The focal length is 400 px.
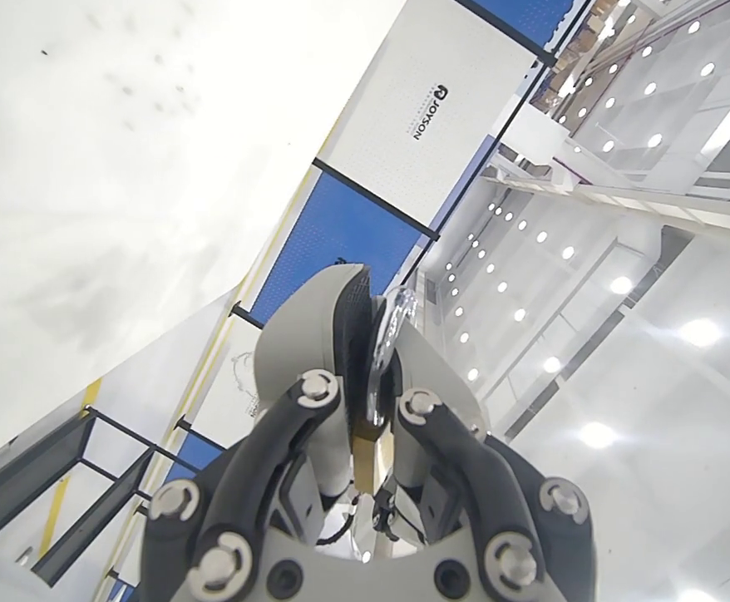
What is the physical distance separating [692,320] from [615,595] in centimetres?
554.9

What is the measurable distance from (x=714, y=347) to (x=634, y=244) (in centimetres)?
322.4

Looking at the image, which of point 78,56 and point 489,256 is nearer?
point 78,56

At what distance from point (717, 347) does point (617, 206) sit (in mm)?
4455

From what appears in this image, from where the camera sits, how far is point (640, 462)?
735.5 centimetres

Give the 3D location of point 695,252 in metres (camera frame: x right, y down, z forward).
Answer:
(7.149, -1.056, 8.109)

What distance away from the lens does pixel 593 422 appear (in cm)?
842.7

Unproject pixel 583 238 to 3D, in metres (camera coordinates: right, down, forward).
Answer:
(5.914, -1.704, 10.484)

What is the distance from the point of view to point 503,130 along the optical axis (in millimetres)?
2800

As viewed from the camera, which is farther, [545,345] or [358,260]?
[545,345]

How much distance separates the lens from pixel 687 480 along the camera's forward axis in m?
6.581

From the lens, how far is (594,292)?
9789mm

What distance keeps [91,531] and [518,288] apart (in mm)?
11089

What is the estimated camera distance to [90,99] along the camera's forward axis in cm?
18.8

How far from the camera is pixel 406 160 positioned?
2960mm

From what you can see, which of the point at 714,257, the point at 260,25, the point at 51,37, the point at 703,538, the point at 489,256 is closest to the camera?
the point at 51,37

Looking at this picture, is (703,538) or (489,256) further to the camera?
(489,256)

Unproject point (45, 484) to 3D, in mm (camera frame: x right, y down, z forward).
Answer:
(-1616, 924, 1957)

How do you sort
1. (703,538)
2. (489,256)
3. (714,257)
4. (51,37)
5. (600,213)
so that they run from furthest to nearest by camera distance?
(489,256), (600,213), (714,257), (703,538), (51,37)

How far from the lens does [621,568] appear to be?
6.813m

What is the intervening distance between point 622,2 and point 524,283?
8352 millimetres

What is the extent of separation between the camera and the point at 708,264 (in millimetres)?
7770

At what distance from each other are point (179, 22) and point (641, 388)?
9939mm
